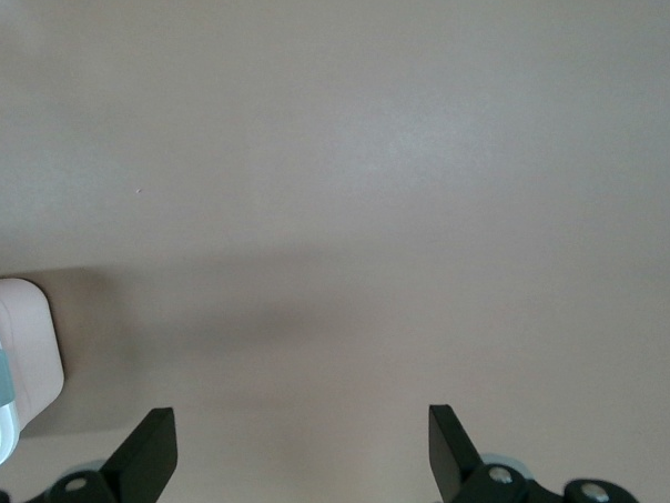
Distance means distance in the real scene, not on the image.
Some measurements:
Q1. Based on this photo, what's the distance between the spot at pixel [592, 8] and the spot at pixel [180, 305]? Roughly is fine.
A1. about 69 cm

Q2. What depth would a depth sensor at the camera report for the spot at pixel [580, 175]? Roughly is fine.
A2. about 59 cm

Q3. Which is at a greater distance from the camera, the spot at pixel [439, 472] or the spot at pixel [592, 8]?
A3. the spot at pixel [592, 8]

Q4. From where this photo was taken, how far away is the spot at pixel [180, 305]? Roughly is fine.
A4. about 63 cm

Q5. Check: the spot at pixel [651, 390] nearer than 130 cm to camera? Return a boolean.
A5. true

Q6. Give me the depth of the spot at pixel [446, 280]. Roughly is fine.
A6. about 61 cm

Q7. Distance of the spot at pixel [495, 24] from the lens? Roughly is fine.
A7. about 56 cm

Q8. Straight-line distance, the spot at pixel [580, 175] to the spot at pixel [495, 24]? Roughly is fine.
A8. about 23 cm

